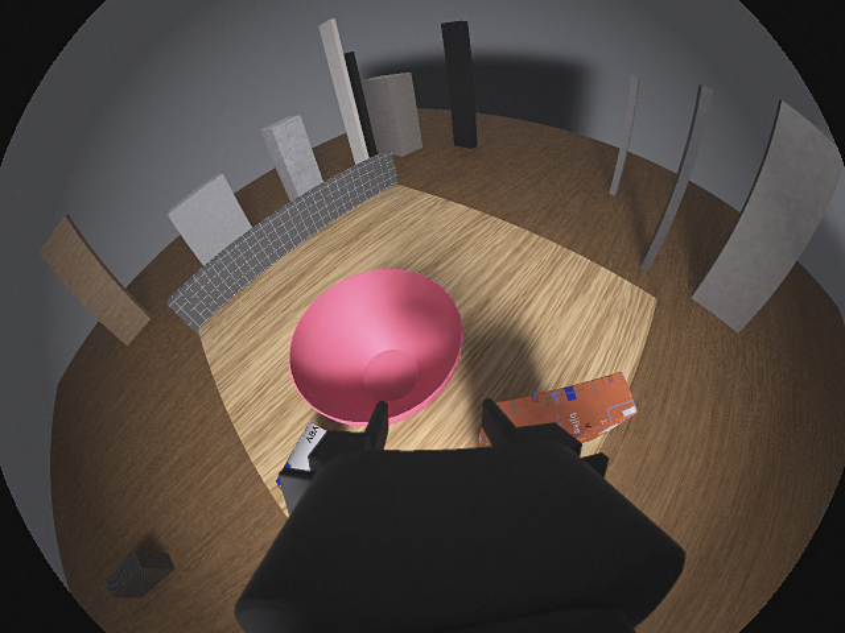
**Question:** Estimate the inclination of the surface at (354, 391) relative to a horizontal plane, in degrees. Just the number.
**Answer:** 46

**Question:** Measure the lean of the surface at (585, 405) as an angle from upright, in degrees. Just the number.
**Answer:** 90

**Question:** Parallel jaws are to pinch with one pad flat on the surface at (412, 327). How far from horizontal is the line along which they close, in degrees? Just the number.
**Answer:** 39

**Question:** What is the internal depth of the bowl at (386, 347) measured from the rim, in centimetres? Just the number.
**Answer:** 12.9

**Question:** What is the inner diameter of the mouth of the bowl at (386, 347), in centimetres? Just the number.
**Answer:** 24.7

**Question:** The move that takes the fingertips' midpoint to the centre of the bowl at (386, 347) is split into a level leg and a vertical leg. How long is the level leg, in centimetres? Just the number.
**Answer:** 18.7

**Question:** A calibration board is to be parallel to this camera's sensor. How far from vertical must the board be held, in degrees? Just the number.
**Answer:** 52

